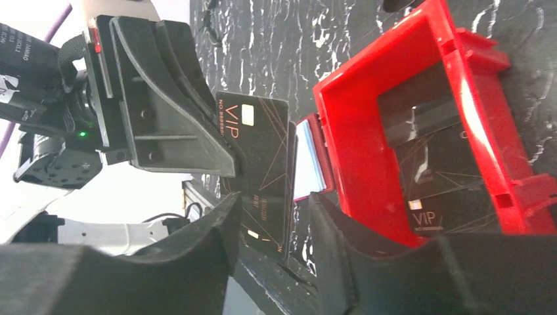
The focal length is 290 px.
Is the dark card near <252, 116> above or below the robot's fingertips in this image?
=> Above.
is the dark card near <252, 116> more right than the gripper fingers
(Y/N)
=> N.
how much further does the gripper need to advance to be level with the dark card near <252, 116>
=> Approximately 3.5 centimetres.
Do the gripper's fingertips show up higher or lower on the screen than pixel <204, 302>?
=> Higher.
